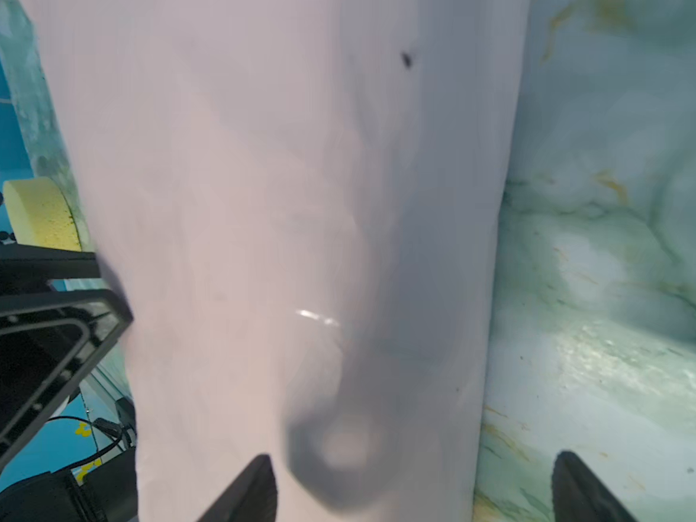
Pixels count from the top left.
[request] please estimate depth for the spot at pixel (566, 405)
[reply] approximately 5.1 in
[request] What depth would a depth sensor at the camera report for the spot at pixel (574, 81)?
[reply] approximately 4.0 in
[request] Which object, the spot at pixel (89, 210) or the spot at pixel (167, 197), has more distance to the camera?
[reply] the spot at pixel (89, 210)
